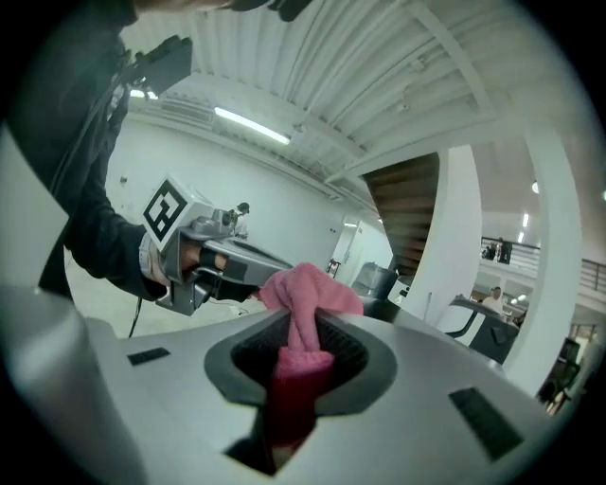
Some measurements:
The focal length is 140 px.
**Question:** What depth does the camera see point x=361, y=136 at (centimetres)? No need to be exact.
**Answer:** The depth is 168 centimetres.

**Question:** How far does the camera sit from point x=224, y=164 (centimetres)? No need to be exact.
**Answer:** Its depth is about 268 centimetres.

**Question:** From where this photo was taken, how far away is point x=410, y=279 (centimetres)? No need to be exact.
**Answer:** It's roughly 159 centimetres from the lens.

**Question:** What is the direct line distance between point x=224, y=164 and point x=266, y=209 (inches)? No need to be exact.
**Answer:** Roughly 54 inches in a straight line.

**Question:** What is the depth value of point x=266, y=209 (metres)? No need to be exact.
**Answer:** I'd say 3.17 metres.

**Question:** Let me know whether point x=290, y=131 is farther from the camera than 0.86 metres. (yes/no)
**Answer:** Yes.

